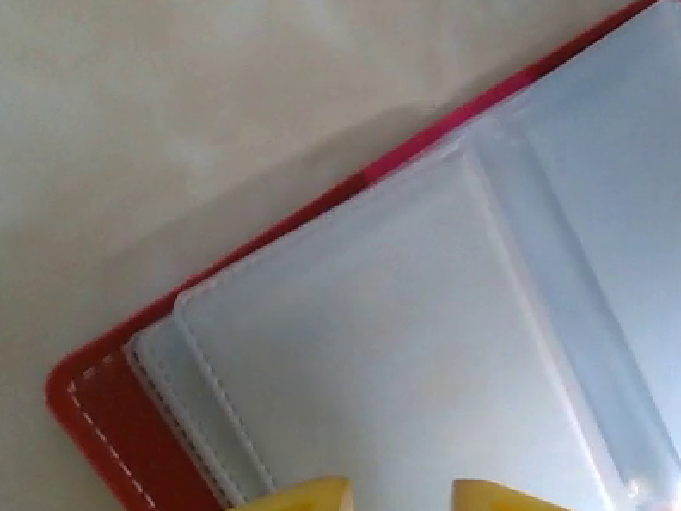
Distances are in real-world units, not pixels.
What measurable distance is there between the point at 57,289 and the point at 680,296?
0.386ft

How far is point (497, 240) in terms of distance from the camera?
0.118 m

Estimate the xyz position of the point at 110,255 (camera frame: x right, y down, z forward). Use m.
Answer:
(-0.033, 0.000, 0.100)

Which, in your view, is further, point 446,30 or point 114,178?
point 446,30

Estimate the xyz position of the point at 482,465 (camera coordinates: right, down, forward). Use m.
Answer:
(0.025, 0.036, 0.115)

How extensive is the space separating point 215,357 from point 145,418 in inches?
0.51

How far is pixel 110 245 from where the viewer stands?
0.328 ft

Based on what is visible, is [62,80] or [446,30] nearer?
[62,80]

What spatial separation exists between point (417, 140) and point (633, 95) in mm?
49

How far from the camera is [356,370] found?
10.5 cm

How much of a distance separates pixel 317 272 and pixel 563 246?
0.050 m

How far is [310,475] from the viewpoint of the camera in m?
0.102

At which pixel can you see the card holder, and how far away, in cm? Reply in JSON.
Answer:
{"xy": [546, 295], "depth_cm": 12.2}

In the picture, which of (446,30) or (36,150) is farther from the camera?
(446,30)

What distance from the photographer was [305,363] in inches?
3.99

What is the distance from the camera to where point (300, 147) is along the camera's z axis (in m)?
0.113

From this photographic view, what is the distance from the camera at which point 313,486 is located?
8.7 cm

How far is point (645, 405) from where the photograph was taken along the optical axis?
0.132 metres
